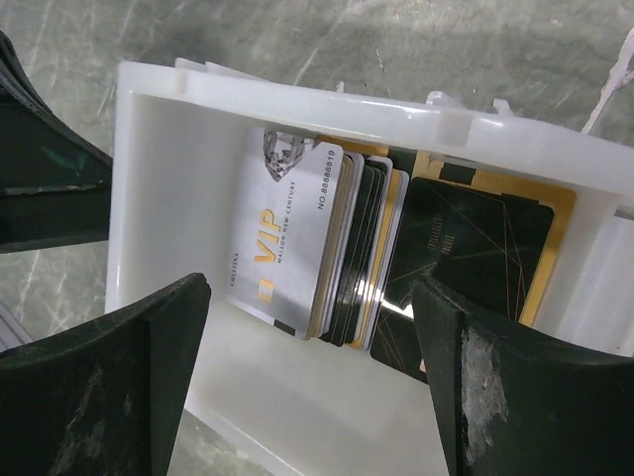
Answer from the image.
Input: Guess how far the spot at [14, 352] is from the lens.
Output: 7.7 centimetres
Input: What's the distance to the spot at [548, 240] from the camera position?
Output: 13.8 centimetres
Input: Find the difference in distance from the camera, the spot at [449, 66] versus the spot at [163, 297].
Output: 3.9 centimetres
